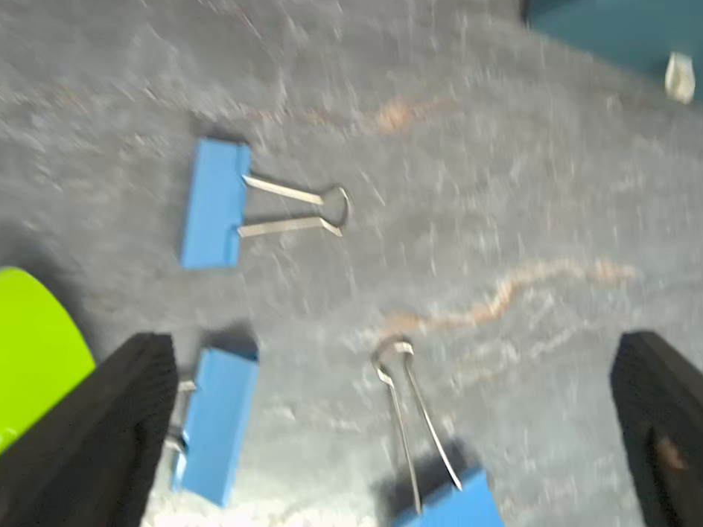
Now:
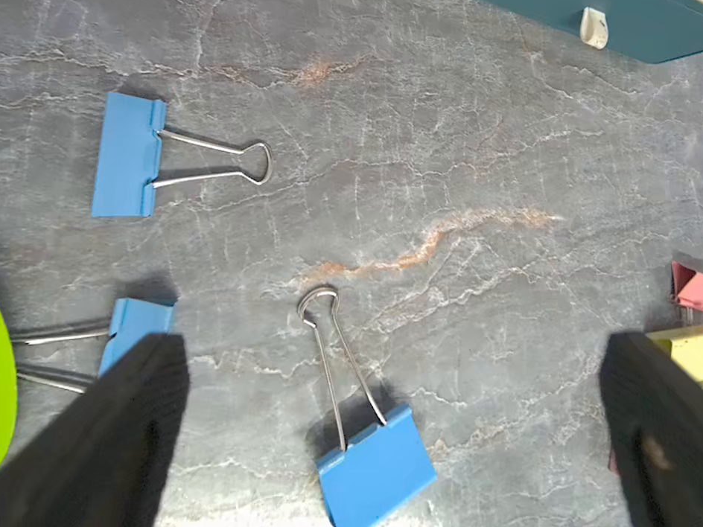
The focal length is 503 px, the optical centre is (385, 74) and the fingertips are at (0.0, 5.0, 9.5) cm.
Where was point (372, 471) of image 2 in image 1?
out of view
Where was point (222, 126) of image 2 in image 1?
[303, 171]
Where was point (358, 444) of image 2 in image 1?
[433, 506]
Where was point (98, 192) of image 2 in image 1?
[187, 241]
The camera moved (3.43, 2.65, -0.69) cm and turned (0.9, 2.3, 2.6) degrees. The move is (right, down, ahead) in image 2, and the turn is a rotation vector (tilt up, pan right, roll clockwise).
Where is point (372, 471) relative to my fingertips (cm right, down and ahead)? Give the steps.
Match in image 1: out of view, so can't triangulate
Estimated depth ≈ 23.8 cm
Right of the camera ≈ -0.6 cm
Down from the camera ≈ 17.7 cm
From the fingertips = (right, down, depth) - fingertips = (-0.6, 17.7, 23.8) - (0.0, 5.0, 9.5) = (-0.6, 12.7, 14.3) cm
Would closing now pinch that exact spot? no
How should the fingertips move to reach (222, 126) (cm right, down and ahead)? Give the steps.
Match in image 1: (303, 171)
Lens distortion: small
Without the rotation = (303, 171) rotated by (-0.9, -2.3, -2.6) degrees = (287, 184)
Disparity in x = 287 - 222 = 65 px
Pixels from centre = 287 - 385 = -98 px
Depth = (focal length × move right - pixels from centre × move ahead) / disparity = (503 × 3.43 - (-98) × (-0.69)) / 65 = (1725.29 - 67.62) / 65 = 1657.67 / 65 = 25.5 cm
Right of the camera = (x - centre x) × depth / focal length = (222 - 385) × 25.5 / 503 = -8.3 cm
Down from the camera = (y - centre y) × depth / focal length = (126 - 74) × 25.5 / 503 = 2.6 cm
From the fingertips = (right, down, depth) - fingertips = (-8.3, 2.6, 25.5) - (0.0, 5.0, 9.5) = (-8.3, -2.4, 16.0) cm
Would closing now pinch that exact spot? no
